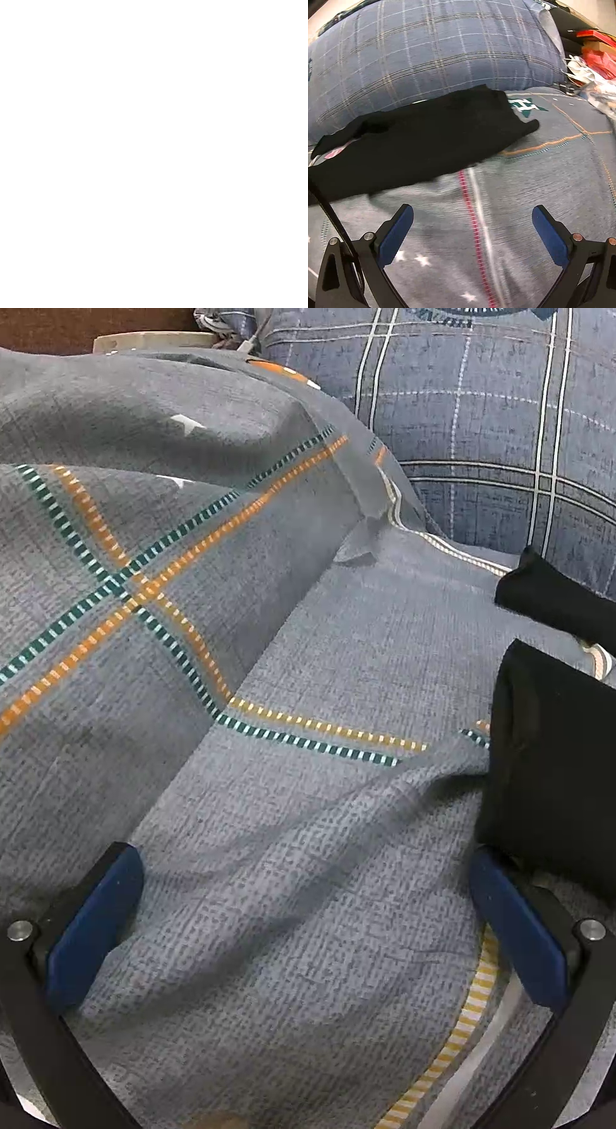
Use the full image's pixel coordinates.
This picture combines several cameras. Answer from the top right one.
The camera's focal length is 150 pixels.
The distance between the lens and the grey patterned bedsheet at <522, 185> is 157 mm.
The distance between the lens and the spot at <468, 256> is 113 mm.
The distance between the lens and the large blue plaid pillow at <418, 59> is 340 mm.
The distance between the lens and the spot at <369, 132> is 253 mm.
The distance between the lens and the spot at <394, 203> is 155 mm.
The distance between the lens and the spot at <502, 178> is 166 mm.
